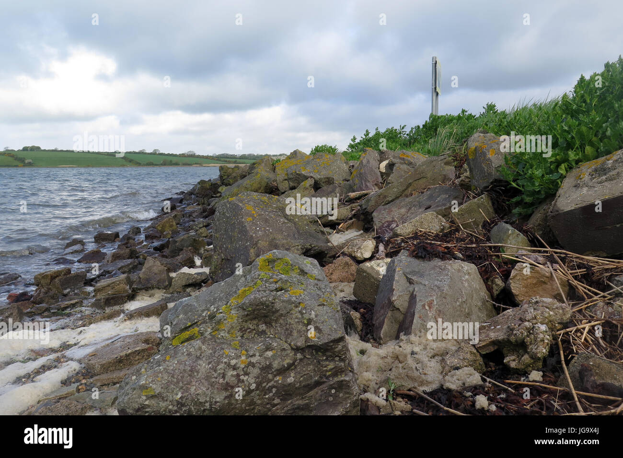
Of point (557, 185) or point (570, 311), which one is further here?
point (557, 185)

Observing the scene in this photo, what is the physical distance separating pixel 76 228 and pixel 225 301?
62.1 feet

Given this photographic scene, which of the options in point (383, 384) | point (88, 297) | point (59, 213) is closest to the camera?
point (383, 384)

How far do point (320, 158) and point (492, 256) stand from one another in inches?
378

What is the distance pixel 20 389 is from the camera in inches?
178

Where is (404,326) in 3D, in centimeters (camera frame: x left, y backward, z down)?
(-103, -427, 108)

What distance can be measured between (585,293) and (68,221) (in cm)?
2304

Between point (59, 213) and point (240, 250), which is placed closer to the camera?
point (240, 250)

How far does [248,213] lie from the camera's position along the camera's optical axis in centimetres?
720

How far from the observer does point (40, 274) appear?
397 inches

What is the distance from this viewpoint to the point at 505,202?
6422 millimetres

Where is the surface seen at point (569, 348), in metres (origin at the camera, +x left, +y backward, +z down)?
(-2.41, -3.61, 1.12)

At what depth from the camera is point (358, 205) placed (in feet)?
31.5

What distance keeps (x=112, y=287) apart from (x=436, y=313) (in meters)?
7.58

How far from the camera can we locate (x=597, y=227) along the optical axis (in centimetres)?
446

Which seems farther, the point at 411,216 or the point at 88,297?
the point at 88,297

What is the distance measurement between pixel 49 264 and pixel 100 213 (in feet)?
39.1

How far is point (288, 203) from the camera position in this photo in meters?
8.23

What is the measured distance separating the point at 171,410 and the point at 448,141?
13.0 meters

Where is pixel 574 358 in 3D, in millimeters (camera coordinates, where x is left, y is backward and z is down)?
(-2272, -3334, 1118)

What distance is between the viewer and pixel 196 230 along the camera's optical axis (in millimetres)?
15352

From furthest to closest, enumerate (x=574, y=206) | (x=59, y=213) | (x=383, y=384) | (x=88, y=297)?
1. (x=59, y=213)
2. (x=88, y=297)
3. (x=574, y=206)
4. (x=383, y=384)

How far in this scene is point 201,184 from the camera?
1083 inches
